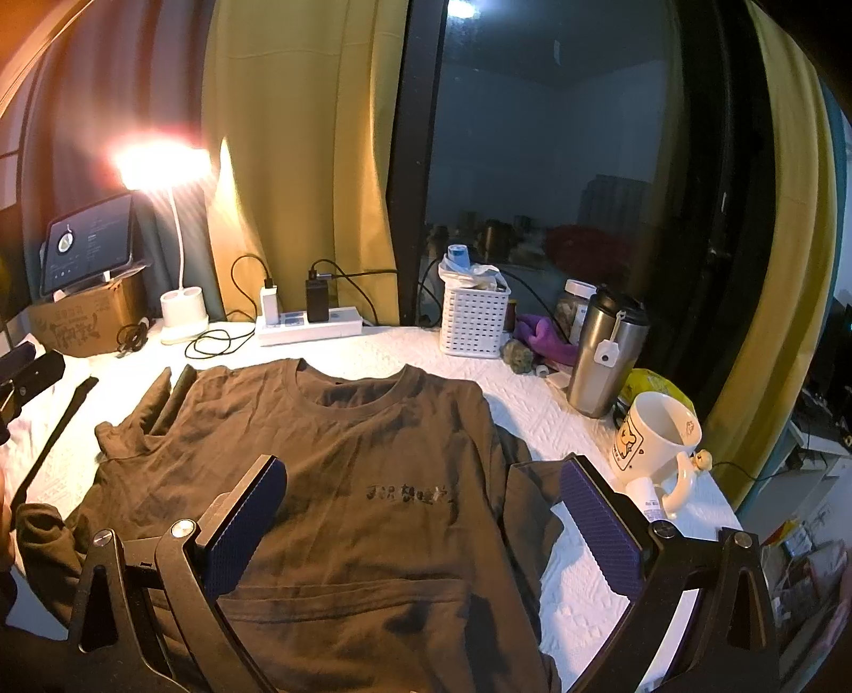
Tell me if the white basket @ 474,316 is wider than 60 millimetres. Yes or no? Yes.
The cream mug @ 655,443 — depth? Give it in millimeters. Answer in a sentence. It's 269 millimetres away.
